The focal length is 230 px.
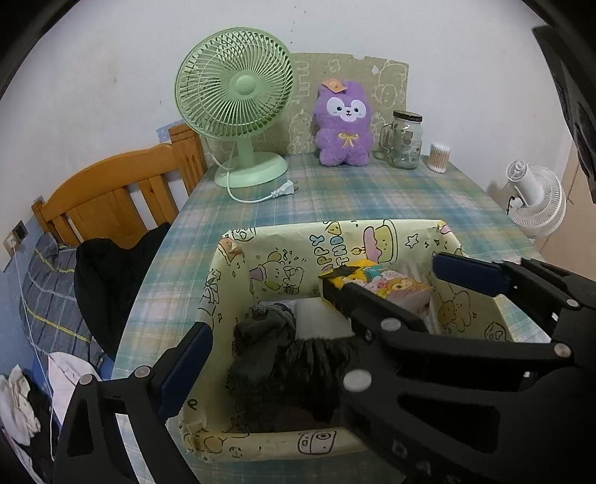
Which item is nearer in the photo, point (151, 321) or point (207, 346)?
point (207, 346)

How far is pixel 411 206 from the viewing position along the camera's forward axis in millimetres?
370

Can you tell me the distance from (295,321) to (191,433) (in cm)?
12.8

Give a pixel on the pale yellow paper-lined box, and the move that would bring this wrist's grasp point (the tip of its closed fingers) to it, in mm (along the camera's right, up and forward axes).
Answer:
(373, 238), offset (60, 53, 52)

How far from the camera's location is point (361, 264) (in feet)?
0.588

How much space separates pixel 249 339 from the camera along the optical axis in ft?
0.506

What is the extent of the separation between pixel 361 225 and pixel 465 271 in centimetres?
8.9

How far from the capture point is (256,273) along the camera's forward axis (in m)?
0.204

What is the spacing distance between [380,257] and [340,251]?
38mm

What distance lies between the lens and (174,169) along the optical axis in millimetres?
531

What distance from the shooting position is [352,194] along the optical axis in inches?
15.77

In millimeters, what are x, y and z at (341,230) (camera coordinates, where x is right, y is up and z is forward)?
(32, 24, 178)

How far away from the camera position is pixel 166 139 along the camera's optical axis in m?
0.481

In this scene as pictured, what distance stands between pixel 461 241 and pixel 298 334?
0.983ft

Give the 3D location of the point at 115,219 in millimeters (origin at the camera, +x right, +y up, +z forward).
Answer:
(-657, 147, 607)

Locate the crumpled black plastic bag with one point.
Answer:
[317,357]

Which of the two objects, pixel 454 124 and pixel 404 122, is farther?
pixel 454 124

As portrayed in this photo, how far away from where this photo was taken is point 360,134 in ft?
1.471

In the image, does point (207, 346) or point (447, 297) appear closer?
point (207, 346)
